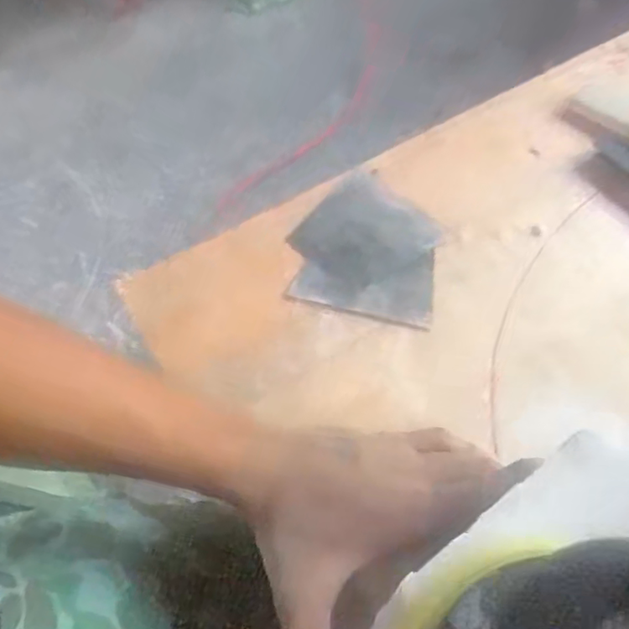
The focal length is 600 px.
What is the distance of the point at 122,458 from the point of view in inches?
11.75

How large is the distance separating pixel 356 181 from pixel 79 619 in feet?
1.187

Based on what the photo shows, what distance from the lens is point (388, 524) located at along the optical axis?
30.1 centimetres

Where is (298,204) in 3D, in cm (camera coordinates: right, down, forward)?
(-1.2, -8.9, 48.3)

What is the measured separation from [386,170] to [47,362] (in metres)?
0.331

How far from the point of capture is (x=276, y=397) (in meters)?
0.399

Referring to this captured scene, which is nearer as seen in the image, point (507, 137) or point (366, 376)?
point (366, 376)

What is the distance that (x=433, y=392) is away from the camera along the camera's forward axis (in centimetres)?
40.2

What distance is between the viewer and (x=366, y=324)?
0.428m

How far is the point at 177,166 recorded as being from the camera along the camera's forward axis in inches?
68.63

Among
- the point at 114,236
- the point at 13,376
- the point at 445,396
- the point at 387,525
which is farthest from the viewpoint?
the point at 114,236

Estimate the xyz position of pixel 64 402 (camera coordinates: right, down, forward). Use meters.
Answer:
(-0.117, 0.041, 0.281)

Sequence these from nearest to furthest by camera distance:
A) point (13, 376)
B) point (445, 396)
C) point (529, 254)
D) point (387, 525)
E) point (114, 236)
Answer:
point (13, 376) → point (387, 525) → point (445, 396) → point (529, 254) → point (114, 236)

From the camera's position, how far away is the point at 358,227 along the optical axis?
1.524 feet

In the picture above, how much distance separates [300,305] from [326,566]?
0.194 m

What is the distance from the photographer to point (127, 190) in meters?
1.756

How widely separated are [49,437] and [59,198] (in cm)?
172.3

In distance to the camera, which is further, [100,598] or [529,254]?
[529,254]

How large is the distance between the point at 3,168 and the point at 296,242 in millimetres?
1753

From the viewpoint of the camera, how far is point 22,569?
324mm

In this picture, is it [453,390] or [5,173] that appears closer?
[453,390]

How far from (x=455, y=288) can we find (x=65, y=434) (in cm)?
28.3

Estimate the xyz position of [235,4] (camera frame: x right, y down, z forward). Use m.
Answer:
(-0.272, -1.064, 2.064)
